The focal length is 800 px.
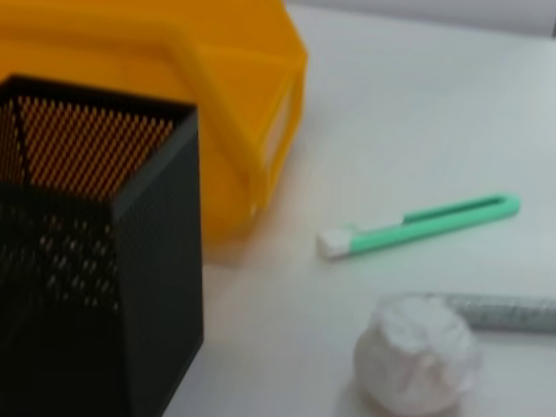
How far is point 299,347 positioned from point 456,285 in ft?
0.297

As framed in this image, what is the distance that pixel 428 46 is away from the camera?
66.7 centimetres

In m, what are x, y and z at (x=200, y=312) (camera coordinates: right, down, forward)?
(-0.032, 0.042, 0.328)

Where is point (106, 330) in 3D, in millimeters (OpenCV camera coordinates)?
(-53, 38, 253)

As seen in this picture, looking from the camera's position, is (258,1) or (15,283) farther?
(258,1)

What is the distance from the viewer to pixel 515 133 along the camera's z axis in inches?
20.88

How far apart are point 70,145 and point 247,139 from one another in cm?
7.7

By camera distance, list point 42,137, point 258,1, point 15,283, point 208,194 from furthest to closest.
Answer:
point 258,1 → point 208,194 → point 42,137 → point 15,283

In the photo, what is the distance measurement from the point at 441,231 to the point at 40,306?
228 millimetres

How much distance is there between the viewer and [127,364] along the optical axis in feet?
0.850

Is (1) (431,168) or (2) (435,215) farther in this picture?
(1) (431,168)

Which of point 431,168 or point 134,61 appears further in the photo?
point 431,168

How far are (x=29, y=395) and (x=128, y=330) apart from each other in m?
0.050

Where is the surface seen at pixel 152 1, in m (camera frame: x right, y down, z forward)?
(-0.069, -0.115, 0.460)

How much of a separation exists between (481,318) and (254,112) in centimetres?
18.0

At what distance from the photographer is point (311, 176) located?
0.470m

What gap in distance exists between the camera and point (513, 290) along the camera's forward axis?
1.244ft

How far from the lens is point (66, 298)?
9.87 inches

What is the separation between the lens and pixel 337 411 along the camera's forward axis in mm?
308

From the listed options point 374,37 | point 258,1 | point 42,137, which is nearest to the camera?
point 42,137

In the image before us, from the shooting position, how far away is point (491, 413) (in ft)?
1.014

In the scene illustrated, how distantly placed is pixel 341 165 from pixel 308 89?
11.6 cm

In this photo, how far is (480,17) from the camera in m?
0.731
